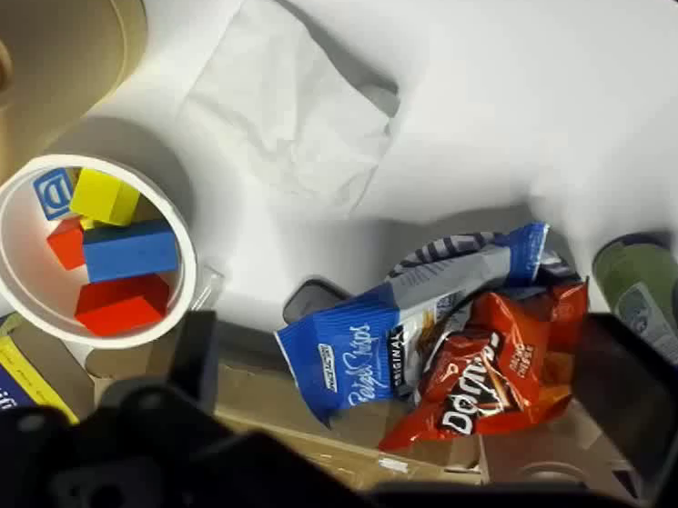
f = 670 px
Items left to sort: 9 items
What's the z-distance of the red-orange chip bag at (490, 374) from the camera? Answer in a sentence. The camera is separated from the red-orange chip bag at (490, 374) by 42.8 cm.
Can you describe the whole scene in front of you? I see a white surface with a crumpled white cloth or tissue near the top and a white tub of colourful blocks on the left. Two snack bags, one blue and white and one red-orange, lie together right of centre, with a green can-like container at the right edge. Cardboard and dark gripper parts show along the bottom.
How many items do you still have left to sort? I still have 9 items left to sort.
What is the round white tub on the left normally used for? It is normally used for holding and storing things, such as a set of small items.
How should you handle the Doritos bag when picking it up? Grip it gently by an edge or seam so the bag doesn't burst and the chips inside aren't crushed.
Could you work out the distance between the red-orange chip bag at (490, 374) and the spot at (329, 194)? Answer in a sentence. The Euclidean distance from the red-orange chip bag at (490, 374) to the spot at (329, 194) measures 15.8 cm.
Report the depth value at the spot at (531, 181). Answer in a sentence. The camera sees the spot at (531, 181) at a depth of 46.6 cm.
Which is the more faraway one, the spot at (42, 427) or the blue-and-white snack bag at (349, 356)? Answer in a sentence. When the spot at (42, 427) and the blue-and-white snack bag at (349, 356) are compared by camera distance, the farther is the blue-and-white snack bag at (349, 356).
